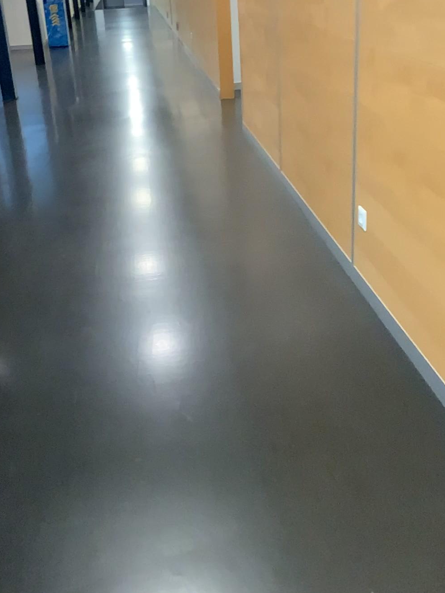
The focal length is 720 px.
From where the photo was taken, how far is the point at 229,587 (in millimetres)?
1767

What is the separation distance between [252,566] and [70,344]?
4.36ft

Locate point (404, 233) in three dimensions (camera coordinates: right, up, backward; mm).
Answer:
(655, 227, -2556)

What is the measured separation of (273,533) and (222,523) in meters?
0.14

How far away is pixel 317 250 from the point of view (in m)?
3.60

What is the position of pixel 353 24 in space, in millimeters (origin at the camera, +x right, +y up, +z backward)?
(533, 1102, -2816)

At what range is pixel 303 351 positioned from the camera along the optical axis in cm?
274

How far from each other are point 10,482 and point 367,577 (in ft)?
3.42

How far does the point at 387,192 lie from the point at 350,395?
784 mm

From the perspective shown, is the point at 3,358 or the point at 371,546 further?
the point at 3,358

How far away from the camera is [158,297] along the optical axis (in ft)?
10.5

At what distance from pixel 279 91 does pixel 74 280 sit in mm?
1825

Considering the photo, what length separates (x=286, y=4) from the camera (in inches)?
154

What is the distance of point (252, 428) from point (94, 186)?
2845 mm

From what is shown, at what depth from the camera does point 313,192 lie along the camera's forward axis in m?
3.85

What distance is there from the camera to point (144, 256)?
3634 millimetres

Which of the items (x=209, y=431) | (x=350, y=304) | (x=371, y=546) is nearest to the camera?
(x=371, y=546)

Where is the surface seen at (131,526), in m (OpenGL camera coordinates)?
(-0.24, -0.61, -1.97)

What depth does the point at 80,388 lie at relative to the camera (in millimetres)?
2577

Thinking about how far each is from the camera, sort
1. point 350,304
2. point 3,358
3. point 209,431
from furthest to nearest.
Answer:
point 350,304 > point 3,358 > point 209,431

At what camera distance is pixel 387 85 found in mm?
2526
